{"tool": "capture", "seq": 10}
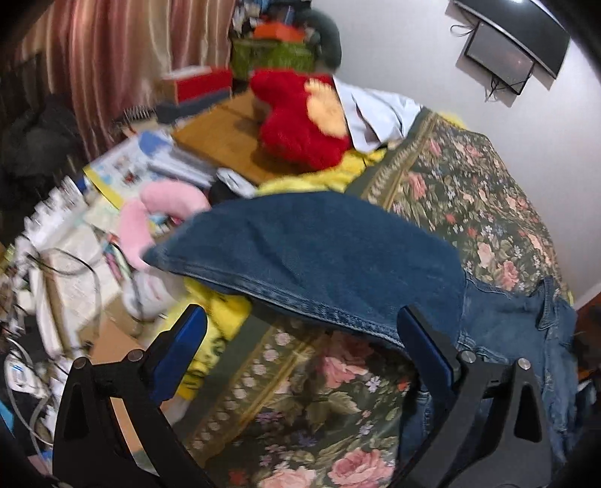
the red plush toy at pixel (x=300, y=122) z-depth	36.8 cm
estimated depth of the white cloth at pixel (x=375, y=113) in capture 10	48.2 cm
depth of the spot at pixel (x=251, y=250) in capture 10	19.0 cm
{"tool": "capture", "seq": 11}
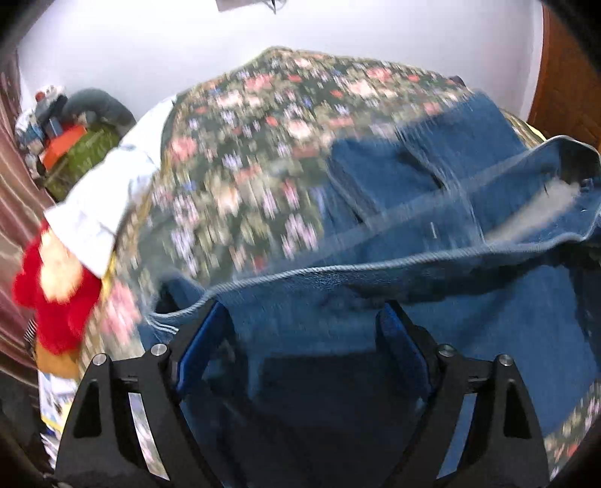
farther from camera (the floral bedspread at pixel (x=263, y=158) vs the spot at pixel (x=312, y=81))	The spot at pixel (x=312, y=81)
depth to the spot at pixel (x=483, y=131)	13.4 cm
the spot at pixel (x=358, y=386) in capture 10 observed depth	16.6 cm
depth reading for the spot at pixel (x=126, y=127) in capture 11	101.0 cm
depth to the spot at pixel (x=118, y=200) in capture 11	29.6 cm
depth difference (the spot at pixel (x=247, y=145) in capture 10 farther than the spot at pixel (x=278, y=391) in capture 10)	25.8 cm
